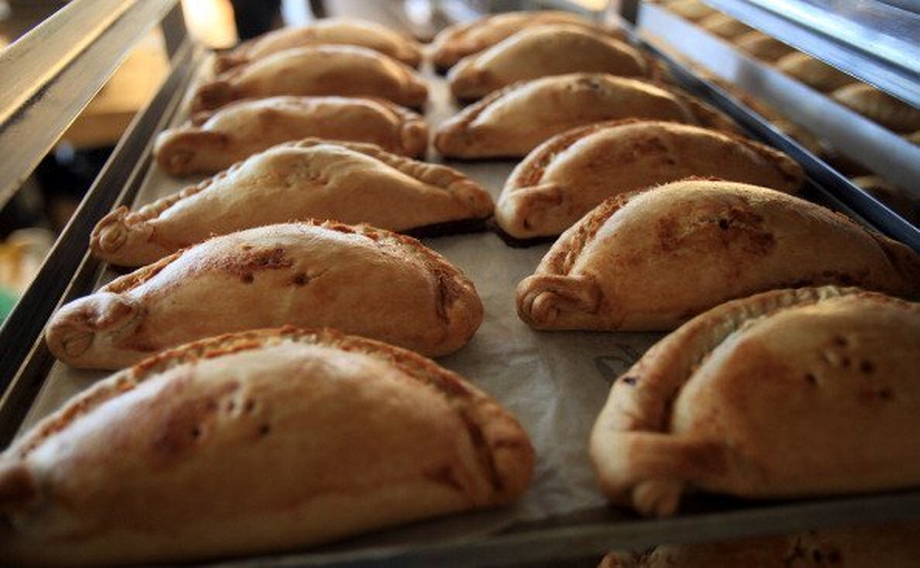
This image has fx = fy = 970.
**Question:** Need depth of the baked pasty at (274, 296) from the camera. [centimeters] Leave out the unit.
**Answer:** 43.5

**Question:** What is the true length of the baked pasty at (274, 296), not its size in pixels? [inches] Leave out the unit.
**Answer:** 7.5

